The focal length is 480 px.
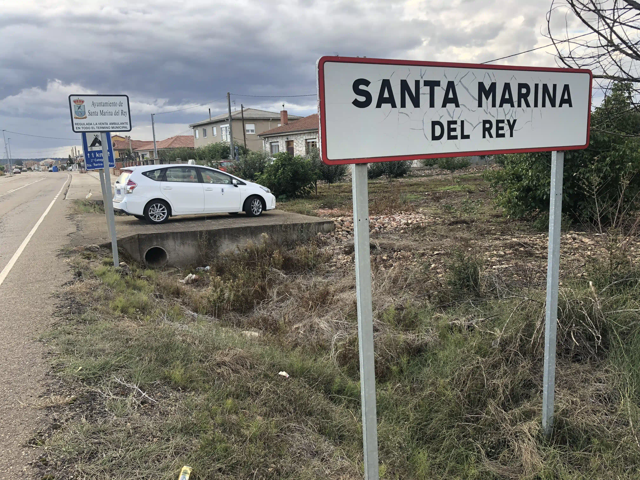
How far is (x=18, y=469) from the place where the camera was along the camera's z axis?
8.53ft

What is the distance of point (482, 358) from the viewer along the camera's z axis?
3.89m

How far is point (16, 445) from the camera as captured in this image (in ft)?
9.21

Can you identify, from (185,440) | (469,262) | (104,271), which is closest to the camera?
(185,440)

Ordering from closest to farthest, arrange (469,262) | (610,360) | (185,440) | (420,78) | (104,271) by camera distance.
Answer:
(420,78) < (185,440) < (610,360) < (469,262) < (104,271)

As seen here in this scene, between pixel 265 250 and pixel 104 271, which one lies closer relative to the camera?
pixel 104 271

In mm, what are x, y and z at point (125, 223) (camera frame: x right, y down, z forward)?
(-4951, -422, 12109)

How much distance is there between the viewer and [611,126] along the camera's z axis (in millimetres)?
6660

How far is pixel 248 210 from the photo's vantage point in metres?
13.3

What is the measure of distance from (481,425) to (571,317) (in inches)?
52.2

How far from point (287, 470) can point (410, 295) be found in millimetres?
3476

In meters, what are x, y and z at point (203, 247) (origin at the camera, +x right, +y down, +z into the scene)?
(-2.55, 0.17, 10.41)

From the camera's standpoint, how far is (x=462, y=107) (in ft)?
7.97

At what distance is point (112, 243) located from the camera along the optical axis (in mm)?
7602

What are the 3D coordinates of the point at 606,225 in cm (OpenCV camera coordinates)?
(565, -28, 940)

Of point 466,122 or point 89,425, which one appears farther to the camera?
point 89,425

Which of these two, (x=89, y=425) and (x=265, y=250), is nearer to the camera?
(x=89, y=425)

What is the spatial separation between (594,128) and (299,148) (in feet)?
116

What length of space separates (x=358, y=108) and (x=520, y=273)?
4569 millimetres

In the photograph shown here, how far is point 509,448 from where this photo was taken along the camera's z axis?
3164 millimetres

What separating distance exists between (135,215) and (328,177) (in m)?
12.1

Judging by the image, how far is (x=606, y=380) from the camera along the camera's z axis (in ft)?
11.5

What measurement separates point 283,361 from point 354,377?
713 mm
